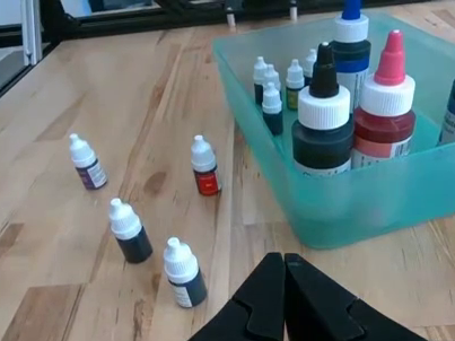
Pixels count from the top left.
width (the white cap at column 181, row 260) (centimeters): 1.8
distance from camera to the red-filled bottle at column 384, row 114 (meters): 0.194
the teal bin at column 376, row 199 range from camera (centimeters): 21.1
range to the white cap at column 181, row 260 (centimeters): 19.6
